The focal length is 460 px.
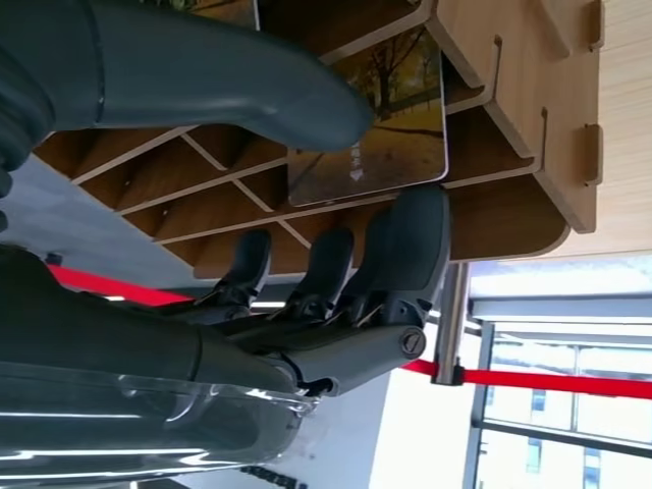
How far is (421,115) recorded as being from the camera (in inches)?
6.18

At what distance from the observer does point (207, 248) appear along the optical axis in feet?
1.07

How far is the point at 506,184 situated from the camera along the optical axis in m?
0.21

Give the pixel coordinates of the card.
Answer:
(377, 122)

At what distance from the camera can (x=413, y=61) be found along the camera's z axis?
6.33 inches

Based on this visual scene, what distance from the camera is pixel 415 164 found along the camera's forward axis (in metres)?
0.16

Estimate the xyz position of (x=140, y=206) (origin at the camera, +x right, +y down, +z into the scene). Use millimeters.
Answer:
(-112, -23, 278)

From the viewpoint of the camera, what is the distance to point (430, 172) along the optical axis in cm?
15.2

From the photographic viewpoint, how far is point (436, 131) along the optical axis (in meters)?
0.15

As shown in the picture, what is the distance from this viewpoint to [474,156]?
18.1 centimetres
